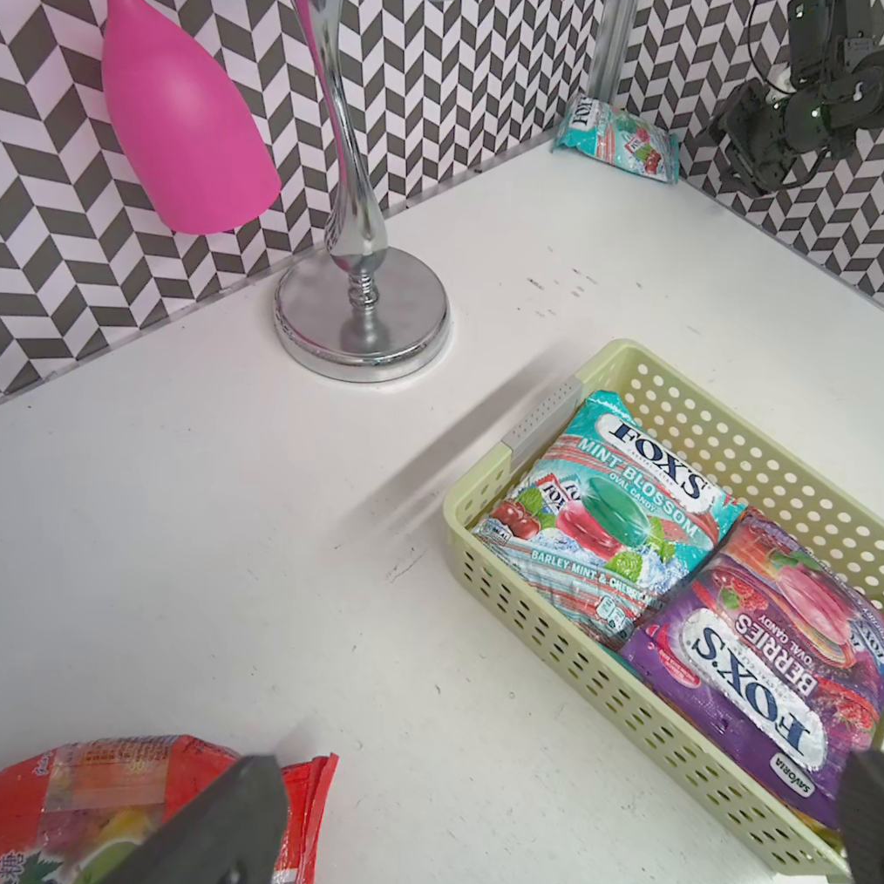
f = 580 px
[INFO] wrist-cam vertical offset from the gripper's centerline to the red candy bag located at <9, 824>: 165 millimeters down
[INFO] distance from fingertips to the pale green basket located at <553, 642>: 272 millimeters
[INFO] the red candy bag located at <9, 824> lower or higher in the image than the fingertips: lower
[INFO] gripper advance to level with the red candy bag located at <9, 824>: 91 millimeters
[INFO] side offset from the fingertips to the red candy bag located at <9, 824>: 224 millimeters left
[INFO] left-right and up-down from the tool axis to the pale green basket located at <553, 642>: 15 millimeters right / 181 millimeters down
